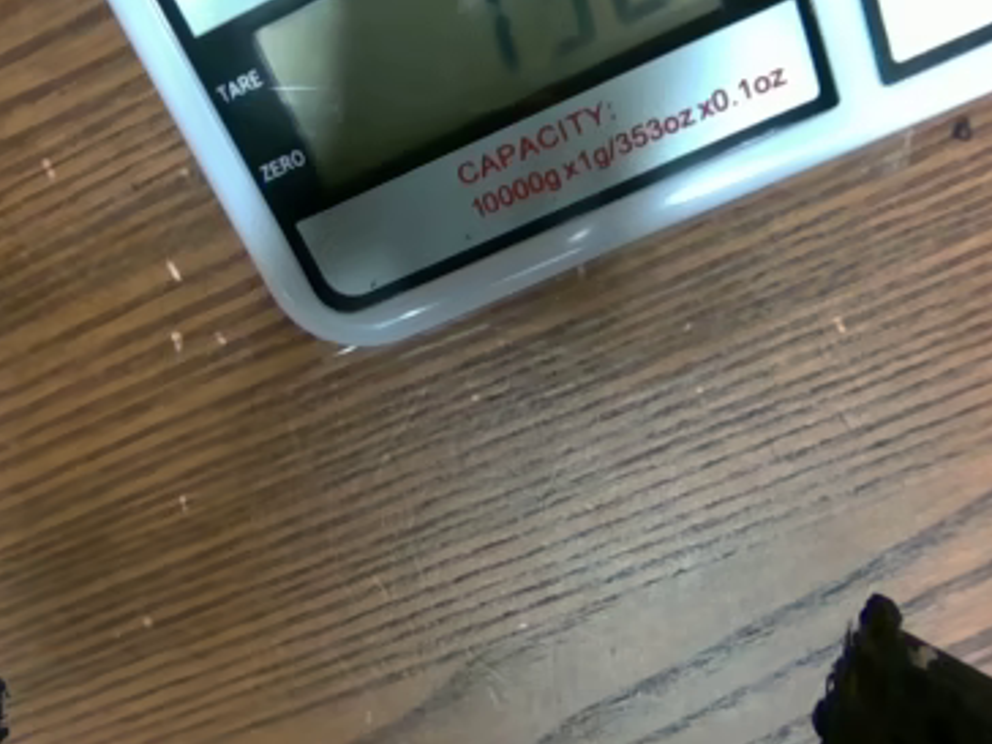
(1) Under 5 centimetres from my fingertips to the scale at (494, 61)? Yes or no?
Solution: No.
